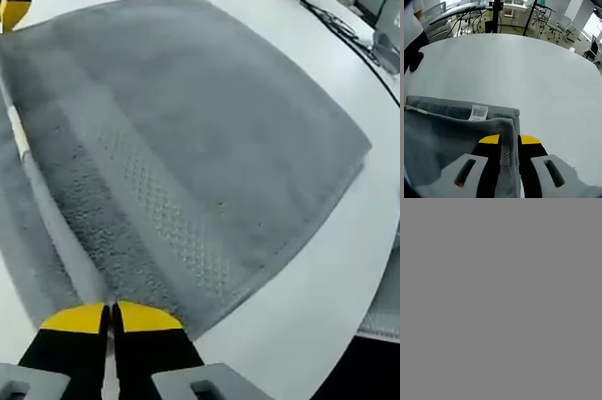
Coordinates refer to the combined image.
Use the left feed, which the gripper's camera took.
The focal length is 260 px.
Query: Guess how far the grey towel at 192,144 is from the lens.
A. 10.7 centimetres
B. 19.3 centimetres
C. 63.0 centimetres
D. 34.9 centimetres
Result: B
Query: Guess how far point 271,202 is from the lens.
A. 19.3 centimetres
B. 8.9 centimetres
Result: A
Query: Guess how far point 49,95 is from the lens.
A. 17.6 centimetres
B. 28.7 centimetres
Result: A
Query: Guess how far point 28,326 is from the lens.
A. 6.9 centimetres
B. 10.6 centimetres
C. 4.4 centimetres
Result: B
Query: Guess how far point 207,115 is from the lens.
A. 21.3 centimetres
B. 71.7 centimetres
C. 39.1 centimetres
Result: A
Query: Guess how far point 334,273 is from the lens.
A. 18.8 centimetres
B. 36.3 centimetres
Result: A
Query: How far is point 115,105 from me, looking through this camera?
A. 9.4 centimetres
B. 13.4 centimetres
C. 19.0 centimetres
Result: C
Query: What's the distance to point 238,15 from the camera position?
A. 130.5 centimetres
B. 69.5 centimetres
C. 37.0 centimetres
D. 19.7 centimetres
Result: C
